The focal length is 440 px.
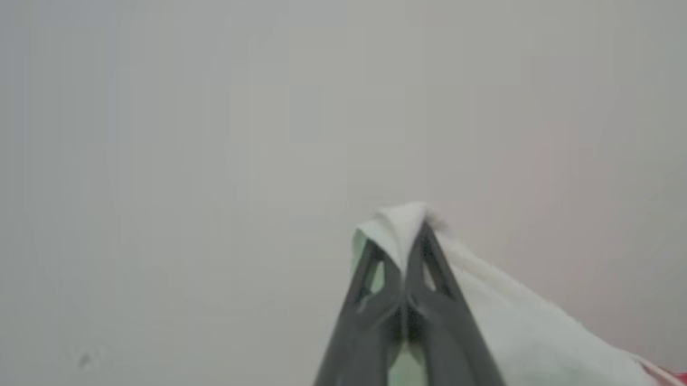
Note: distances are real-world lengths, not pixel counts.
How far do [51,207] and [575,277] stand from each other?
35.9cm

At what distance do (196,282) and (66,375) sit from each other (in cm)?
9.0

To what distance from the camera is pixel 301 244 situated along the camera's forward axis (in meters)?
0.293

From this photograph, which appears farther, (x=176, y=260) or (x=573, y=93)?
(x=573, y=93)

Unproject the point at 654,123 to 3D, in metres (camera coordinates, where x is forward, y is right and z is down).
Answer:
(0.376, 0.287, -0.064)

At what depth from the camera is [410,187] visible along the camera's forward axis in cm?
32.4

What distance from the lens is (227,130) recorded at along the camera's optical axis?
33.6 centimetres

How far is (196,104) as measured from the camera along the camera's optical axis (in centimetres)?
33.1

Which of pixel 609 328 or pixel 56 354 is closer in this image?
pixel 56 354

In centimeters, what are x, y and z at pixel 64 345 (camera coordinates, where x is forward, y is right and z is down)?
(28.1, -16.0, 8.8)

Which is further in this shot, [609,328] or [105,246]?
[609,328]

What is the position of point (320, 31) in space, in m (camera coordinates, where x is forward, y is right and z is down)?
(0.333, -0.017, -0.121)

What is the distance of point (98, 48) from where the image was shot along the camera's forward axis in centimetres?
32.0

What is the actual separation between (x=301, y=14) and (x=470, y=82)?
0.141m

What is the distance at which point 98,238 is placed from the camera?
27.5cm

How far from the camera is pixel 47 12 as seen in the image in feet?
1.037

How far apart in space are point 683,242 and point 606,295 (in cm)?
12.6

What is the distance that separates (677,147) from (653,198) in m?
0.057

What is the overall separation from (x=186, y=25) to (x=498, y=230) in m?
0.268

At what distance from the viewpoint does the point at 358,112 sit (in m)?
0.343

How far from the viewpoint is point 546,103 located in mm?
348
